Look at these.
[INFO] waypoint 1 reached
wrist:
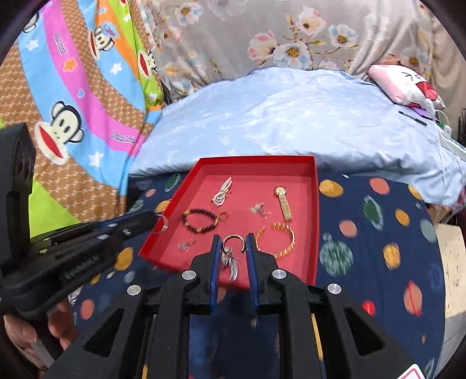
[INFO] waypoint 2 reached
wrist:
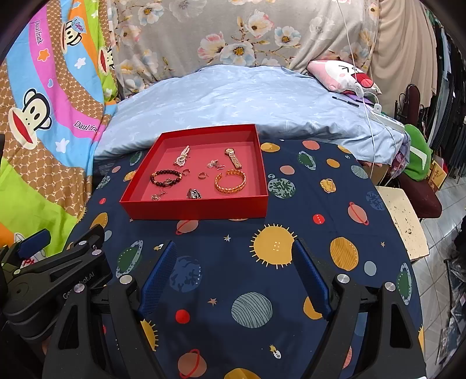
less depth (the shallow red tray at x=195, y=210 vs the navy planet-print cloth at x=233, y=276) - The navy planet-print cloth.
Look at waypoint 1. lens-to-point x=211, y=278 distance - 76 mm.
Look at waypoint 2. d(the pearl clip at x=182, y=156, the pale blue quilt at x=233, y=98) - 356 mm.
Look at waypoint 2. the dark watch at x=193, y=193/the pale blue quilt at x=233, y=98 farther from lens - The pale blue quilt.
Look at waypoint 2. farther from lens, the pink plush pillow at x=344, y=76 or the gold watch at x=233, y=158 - The pink plush pillow.
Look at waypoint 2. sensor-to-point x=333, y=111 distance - 522 mm.
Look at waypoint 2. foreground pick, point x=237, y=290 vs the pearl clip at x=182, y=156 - Point x=237, y=290.
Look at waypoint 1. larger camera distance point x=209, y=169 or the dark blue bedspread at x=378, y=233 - Point x=209, y=169.
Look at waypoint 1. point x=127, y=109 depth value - 588 mm.
